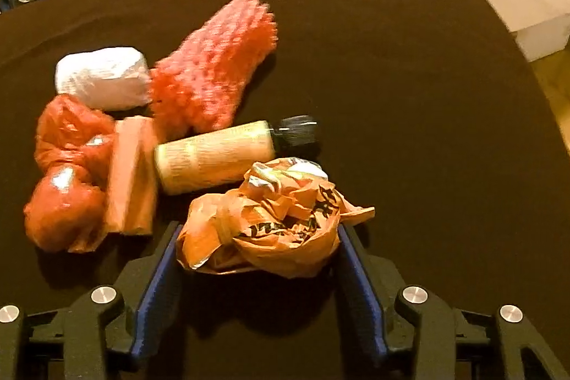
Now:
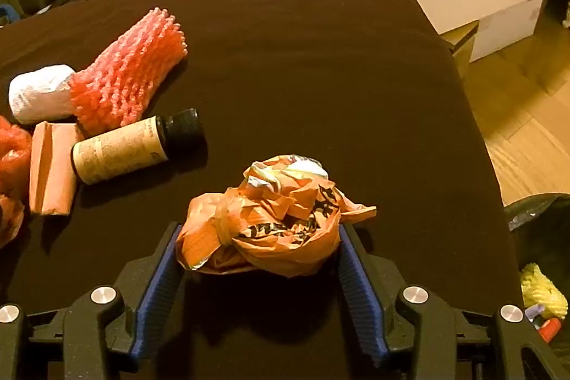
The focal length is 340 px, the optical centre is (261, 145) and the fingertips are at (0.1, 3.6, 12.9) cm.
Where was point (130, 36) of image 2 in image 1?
[222, 22]
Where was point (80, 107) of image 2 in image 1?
[161, 102]
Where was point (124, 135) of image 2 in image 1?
[225, 140]
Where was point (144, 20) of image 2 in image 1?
[233, 5]
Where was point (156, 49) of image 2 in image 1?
[249, 41]
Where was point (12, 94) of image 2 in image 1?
[61, 76]
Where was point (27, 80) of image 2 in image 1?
[83, 62]
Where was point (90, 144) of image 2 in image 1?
[180, 147]
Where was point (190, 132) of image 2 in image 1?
[310, 143]
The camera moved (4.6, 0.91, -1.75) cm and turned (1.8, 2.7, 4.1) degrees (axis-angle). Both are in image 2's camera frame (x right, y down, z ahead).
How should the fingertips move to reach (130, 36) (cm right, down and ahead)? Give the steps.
Same point in image 1: (222, 22)
Lens distortion: too large to triangulate
Depth by eye ≈ 18.6 cm
Right of the camera ≈ -7.9 cm
Down from the camera ≈ -6.6 cm
Offset = (right, down, depth) − fingertips = (-7.9, -6.6, 18.6) − (0.1, 3.6, 12.9) = (-8.0, -10.2, 5.7) cm
Would closing now pinch that exact spot? no
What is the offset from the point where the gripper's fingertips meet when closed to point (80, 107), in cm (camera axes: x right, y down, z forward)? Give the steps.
Same point in image 1: (161, 102)
Lens distortion: too large to triangulate
Depth by eye ≈ 16.2 cm
Right of the camera ≈ -9.7 cm
Down from the camera ≈ -2.0 cm
Offset = (right, down, depth) − fingertips = (-9.7, -2.0, 16.2) − (0.1, 3.6, 12.9) = (-9.8, -5.6, 3.3) cm
Would closing now pinch that exact spot? no
